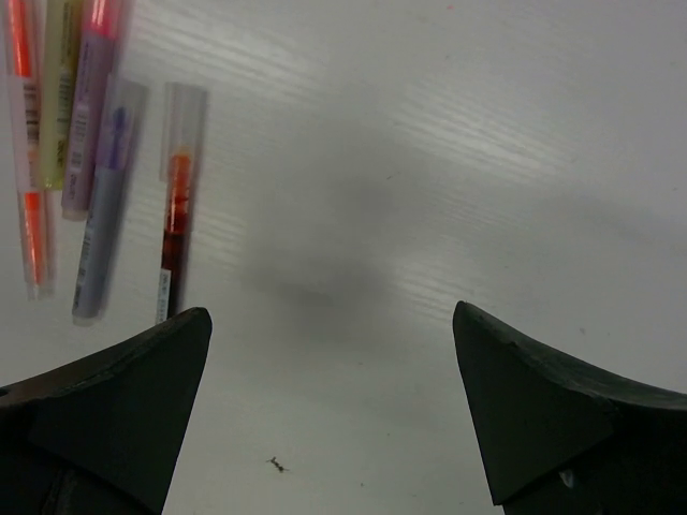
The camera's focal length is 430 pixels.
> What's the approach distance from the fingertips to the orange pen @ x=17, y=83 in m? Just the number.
0.091
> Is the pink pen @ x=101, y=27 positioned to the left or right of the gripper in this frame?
left
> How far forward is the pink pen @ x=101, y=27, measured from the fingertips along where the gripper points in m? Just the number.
0.103
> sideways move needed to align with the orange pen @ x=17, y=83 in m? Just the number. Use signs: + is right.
-0.133
